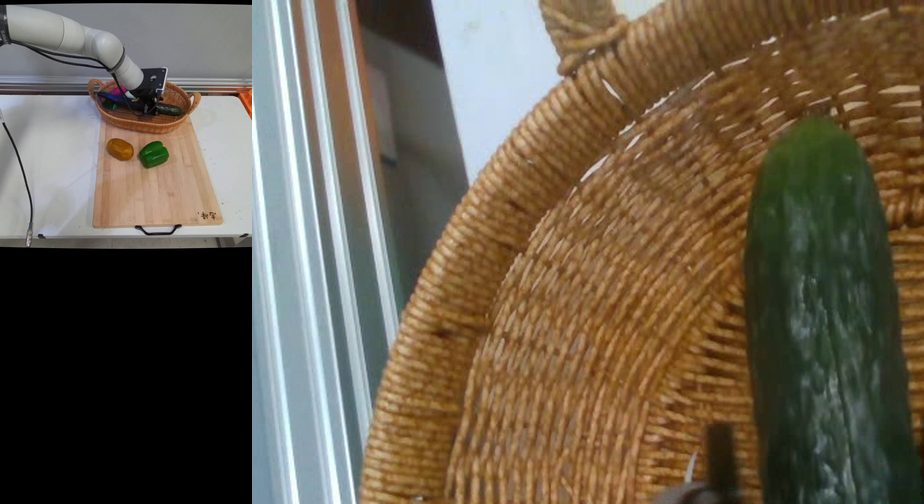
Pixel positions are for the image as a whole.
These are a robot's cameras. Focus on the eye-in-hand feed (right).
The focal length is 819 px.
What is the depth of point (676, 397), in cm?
24.4
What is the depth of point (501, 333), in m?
0.226
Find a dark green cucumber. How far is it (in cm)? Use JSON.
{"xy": [826, 366], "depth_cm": 18.2}
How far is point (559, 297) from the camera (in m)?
0.229
